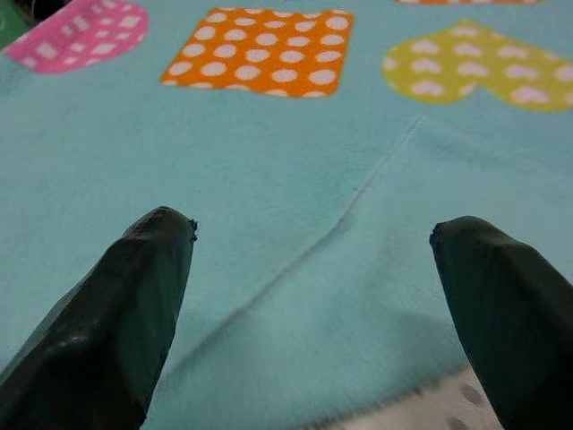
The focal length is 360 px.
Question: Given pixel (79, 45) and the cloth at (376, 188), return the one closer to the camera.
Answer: The cloth at (376, 188), it seems.

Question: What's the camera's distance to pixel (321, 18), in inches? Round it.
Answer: It's 12 inches away.

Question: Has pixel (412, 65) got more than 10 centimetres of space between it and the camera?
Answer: Yep

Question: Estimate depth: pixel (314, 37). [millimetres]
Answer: Approximately 291 millimetres.

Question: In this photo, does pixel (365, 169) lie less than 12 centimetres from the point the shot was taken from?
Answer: Nope

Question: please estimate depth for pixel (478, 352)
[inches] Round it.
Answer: Around 3 inches.

